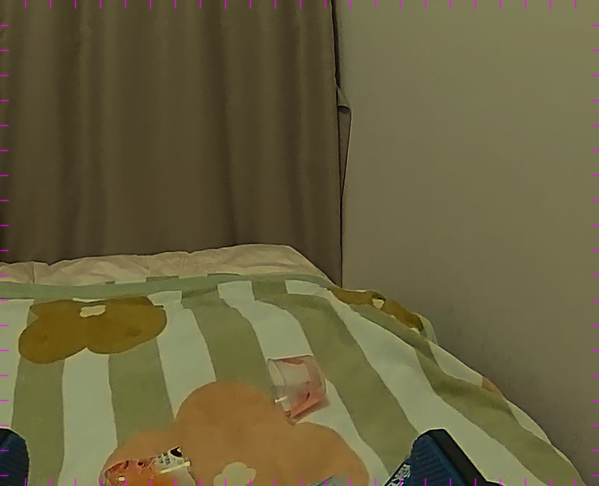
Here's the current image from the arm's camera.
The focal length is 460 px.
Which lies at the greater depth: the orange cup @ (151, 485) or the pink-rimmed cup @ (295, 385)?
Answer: I think the pink-rimmed cup.
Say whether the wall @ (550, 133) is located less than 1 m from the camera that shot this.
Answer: Yes.
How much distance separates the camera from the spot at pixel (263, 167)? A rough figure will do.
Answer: It's roughly 1.21 m from the lens.
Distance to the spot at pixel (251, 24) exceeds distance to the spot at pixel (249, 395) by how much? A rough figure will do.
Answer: Estimated 0.58 m.
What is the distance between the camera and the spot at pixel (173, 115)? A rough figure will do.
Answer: The camera is 1.10 m from the spot at pixel (173, 115).
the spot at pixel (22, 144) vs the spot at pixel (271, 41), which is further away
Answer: The farther one is the spot at pixel (271, 41).
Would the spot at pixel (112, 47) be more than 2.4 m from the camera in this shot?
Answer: No.
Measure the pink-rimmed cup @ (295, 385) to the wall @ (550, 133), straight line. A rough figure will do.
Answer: Approximately 0.52 m.
